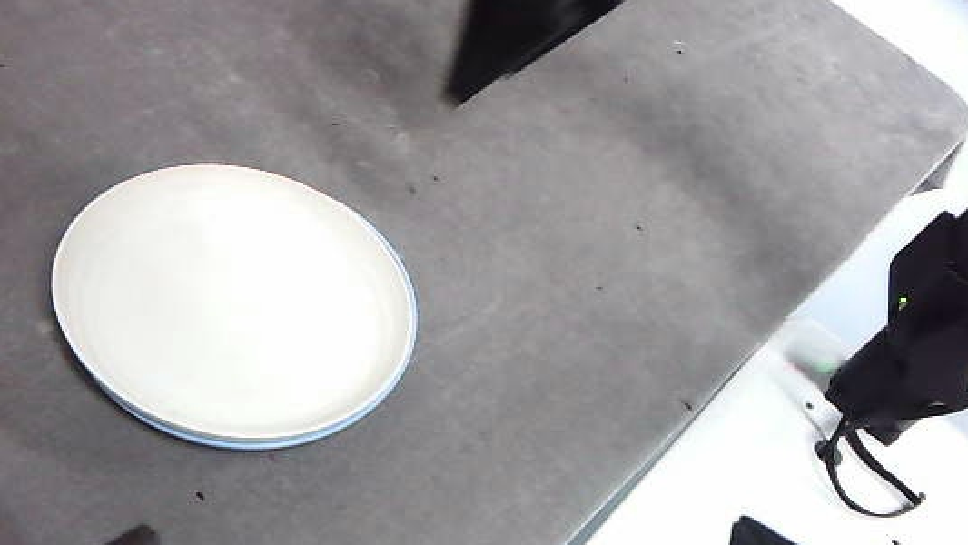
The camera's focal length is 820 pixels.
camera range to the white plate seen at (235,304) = 503mm
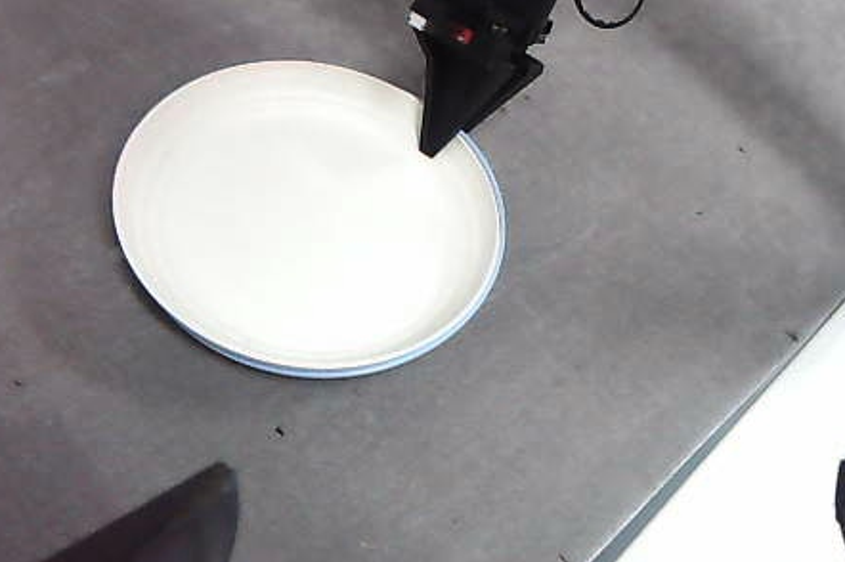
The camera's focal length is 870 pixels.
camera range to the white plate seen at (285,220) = 499mm
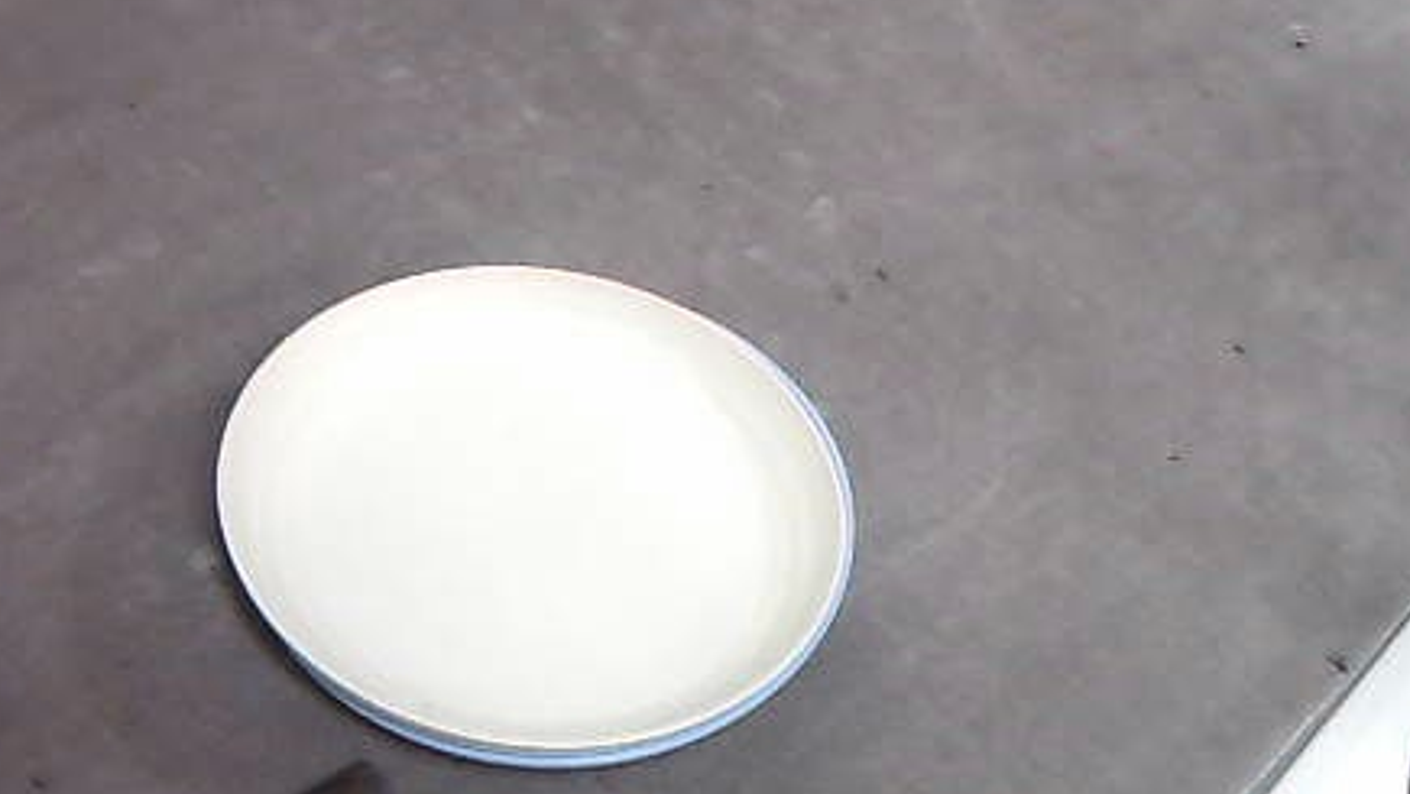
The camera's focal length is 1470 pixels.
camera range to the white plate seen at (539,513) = 513mm
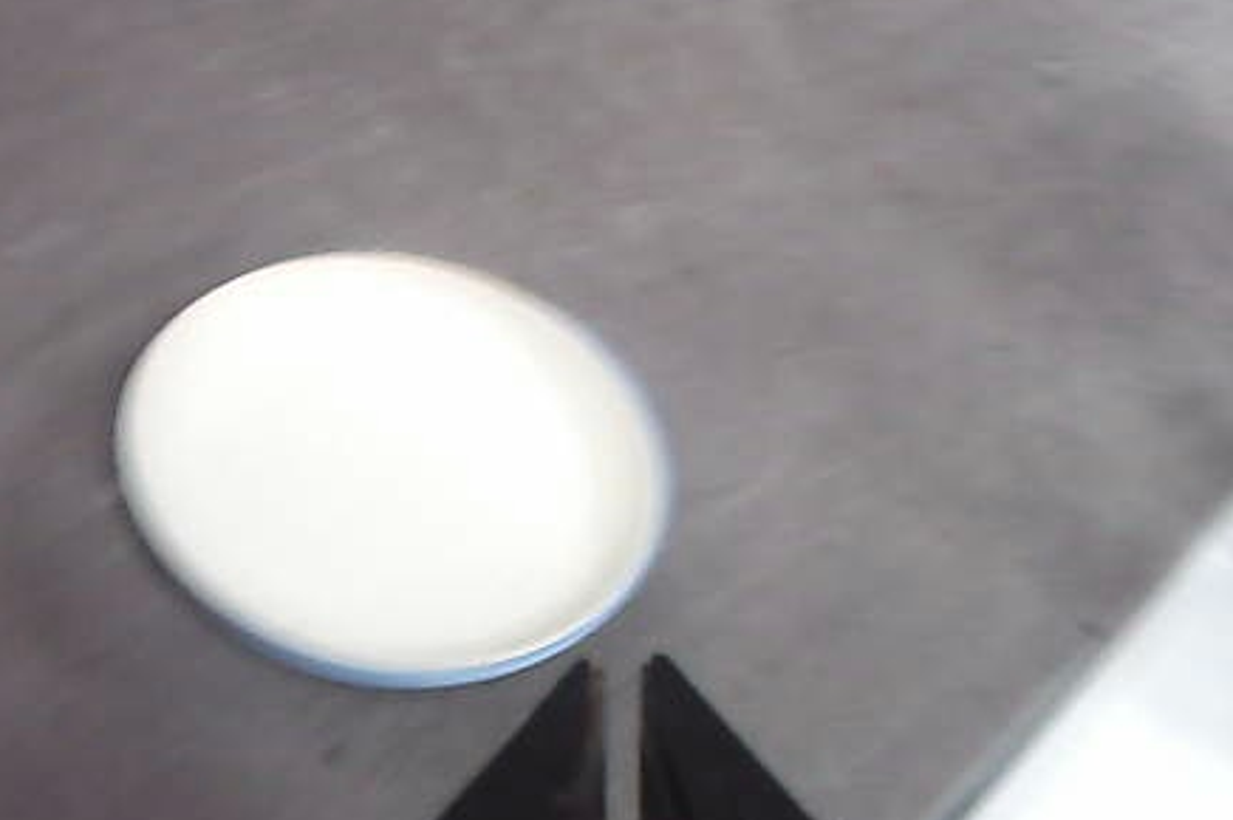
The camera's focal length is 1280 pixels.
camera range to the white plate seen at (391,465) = 518mm
